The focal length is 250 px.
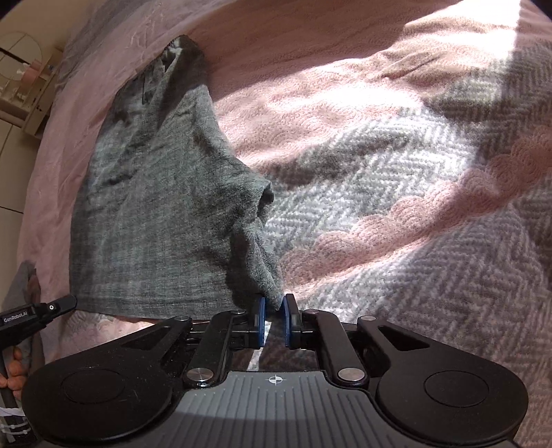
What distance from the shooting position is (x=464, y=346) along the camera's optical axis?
0.301 feet

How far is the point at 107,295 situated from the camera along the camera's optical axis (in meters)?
0.222

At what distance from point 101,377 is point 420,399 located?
76 mm

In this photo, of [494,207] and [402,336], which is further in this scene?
[494,207]

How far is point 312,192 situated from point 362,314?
0.084 meters

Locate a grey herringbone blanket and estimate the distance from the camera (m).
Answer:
(431,241), 0.132 m

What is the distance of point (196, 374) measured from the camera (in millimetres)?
57

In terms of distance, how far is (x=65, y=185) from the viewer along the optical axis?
0.376 meters

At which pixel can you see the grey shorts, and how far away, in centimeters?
(161, 206), 22.1 centimeters

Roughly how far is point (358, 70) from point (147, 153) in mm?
235

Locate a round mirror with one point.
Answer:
(20, 62)

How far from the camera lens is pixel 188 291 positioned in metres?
0.189

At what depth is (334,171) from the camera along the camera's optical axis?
164mm

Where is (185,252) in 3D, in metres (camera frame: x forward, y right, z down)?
(0.198, -0.071, 0.011)

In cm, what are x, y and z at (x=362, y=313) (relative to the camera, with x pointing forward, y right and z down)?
(12.8, 4.7, 4.1)

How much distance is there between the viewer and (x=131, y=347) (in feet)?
0.225

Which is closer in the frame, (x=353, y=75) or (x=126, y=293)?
(x=353, y=75)

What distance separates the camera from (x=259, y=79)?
0.215 meters

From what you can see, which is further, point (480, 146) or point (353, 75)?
point (353, 75)

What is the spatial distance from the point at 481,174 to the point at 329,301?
0.130m
